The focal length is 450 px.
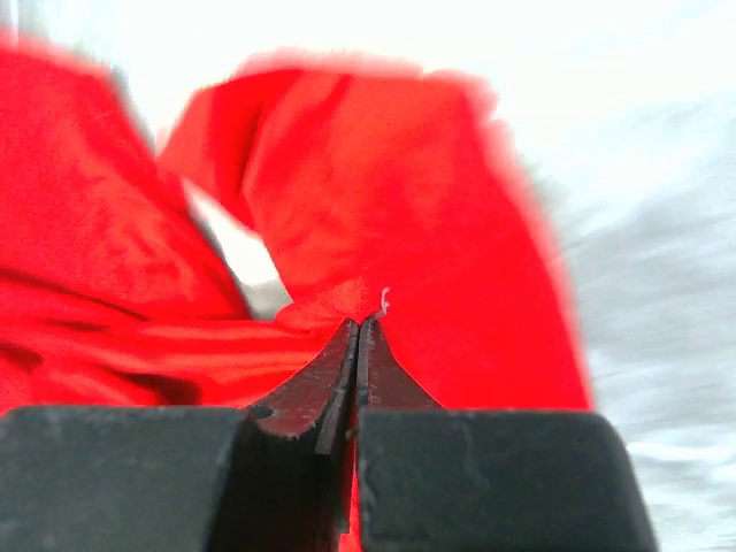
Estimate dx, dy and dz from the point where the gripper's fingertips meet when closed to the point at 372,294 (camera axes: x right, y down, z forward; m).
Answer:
(0.003, -0.008, 0.077)

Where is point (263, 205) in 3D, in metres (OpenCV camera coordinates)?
(-0.058, -0.035, 0.233)

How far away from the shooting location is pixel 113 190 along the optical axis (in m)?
0.248

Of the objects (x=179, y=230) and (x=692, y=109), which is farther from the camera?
(x=179, y=230)

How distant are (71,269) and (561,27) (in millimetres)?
286

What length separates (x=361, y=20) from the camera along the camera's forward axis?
0.684 ft

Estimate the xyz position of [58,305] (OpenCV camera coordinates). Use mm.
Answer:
(-186, 19, 261)

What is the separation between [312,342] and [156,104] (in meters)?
0.147

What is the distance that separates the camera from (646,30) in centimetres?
19.3

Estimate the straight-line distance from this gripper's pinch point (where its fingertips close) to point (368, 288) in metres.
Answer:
0.078

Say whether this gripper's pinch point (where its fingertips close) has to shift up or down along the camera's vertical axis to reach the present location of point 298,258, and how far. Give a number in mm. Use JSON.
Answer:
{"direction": "up", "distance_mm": 26}

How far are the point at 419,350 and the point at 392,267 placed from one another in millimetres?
44

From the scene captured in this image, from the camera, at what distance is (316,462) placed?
51mm

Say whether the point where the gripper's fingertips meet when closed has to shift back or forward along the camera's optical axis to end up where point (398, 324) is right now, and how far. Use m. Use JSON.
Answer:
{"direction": "forward", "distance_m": 0.078}

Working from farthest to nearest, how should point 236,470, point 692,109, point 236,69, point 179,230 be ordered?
point 179,230
point 236,69
point 692,109
point 236,470

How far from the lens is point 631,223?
0.691 ft

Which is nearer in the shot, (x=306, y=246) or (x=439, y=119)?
(x=439, y=119)

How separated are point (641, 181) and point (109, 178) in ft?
0.892

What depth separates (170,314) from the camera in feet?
0.837

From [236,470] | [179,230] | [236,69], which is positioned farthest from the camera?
[179,230]

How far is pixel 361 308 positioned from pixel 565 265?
10.2 centimetres

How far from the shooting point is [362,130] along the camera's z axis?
21.7 cm

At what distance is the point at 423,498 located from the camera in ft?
0.099

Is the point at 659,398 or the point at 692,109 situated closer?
the point at 692,109

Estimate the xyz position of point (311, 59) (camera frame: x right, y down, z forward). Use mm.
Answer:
(-31, -102, 215)

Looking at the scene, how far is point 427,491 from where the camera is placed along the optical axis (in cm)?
3.0

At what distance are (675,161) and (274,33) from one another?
7.70 inches
